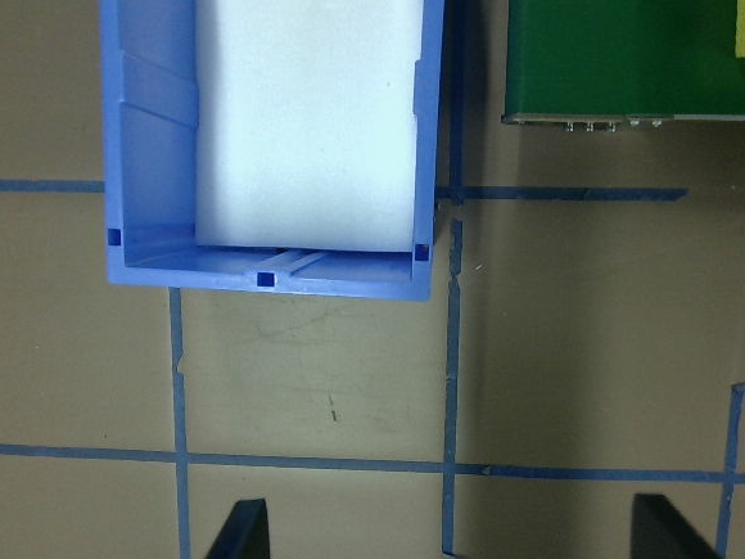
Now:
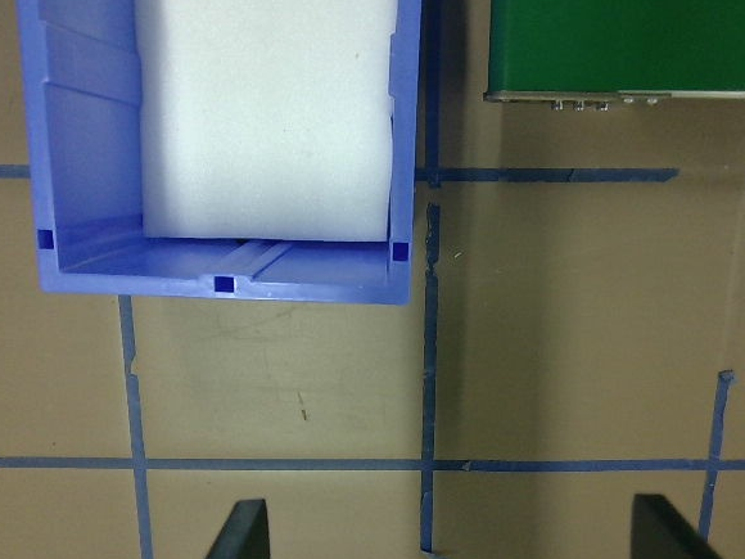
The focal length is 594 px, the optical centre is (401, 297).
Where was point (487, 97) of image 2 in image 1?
[504, 119]
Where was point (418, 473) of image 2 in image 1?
[440, 476]
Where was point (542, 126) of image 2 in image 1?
[558, 148]
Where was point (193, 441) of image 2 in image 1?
[230, 437]
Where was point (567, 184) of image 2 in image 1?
[581, 201]
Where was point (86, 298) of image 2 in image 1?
[141, 302]
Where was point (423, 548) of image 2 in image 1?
[444, 550]
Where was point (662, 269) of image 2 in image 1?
[674, 282]
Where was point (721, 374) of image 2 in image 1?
[734, 387]
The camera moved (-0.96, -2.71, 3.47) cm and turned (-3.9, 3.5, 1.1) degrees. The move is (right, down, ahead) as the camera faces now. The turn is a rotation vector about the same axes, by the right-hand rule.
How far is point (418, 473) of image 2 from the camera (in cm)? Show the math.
Same point in image 1: (440, 476)
Lens distortion: small
Without the rotation = (440, 476) rotated by (3.9, -3.5, -1.1) degrees = (406, 432)
Disparity in y = 432 - 473 = -41 px
Pixels from centre = 432 - 297 = 135 px
Depth = (focal length * move down - pixels from centre * move ahead) / disparity = (594 * (-2.71) - 135 * 3.47) / (-41) = (-1609.74 - 468.45) / (-41) = -2078.19 / (-41) = 50.7 cm
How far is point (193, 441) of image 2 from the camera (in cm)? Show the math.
Same point in image 1: (230, 437)
Lens distortion: small
Without the rotation = (230, 437) rotated by (3.9, -3.5, -1.1) degrees = (195, 401)
Disparity in y = 401 - 441 = -40 px
Pixels from centre = 401 - 297 = 104 px
Depth = (focal length * move down - pixels from centre * move ahead) / disparity = (594 * (-2.71) - 104 * 3.47) / (-40) = (-1609.74 - 360.88) / (-40) = -1970.62 / (-40) = 49.3 cm
